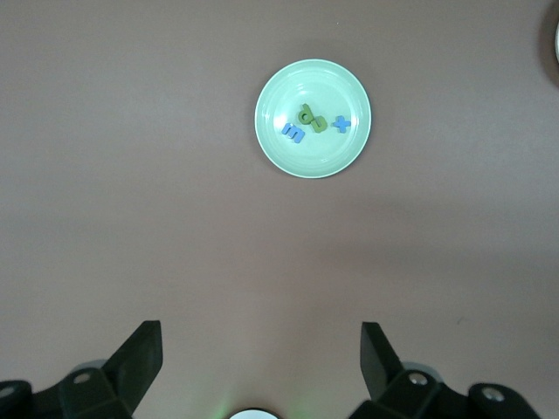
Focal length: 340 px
(1) Teleop here, how wide is the green plate at x=320, y=85 so I can set the jaws, in metres? Round it.
Solution: 0.20 m
(2) Depth reading at the green plate at x=320, y=85, in metres? Round it.
Solution: 0.59 m
